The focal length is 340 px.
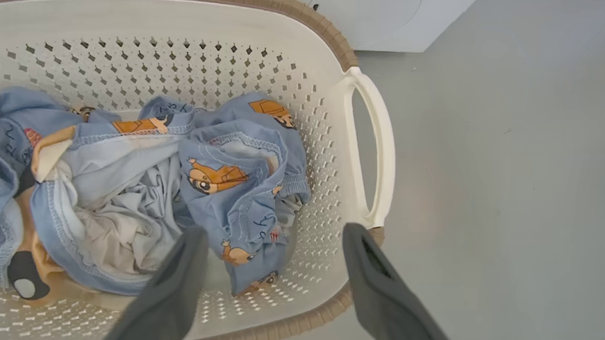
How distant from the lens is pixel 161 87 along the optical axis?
0.30 m

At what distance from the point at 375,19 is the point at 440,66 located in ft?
0.45

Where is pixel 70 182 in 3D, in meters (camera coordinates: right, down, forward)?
(-0.158, 0.009, 0.221)

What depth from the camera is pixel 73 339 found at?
0.20m

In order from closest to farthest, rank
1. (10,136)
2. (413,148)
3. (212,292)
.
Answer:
(10,136), (212,292), (413,148)

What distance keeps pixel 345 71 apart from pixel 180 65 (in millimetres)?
141

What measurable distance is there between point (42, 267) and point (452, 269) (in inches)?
14.56

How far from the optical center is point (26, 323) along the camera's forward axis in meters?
0.21

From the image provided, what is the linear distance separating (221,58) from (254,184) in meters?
0.11

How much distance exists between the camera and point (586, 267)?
40.7 centimetres

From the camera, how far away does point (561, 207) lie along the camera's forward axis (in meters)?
0.42

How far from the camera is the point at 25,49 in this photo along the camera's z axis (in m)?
0.22

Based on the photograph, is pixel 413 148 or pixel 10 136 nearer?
pixel 10 136

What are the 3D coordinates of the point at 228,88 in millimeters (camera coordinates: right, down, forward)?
(-70, -77, 321)

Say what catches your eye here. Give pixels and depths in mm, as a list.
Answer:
- clothes [119,189]: 261 mm

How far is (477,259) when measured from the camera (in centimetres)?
37.7

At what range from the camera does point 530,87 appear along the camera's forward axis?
0.46 meters

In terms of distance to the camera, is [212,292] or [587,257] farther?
[587,257]
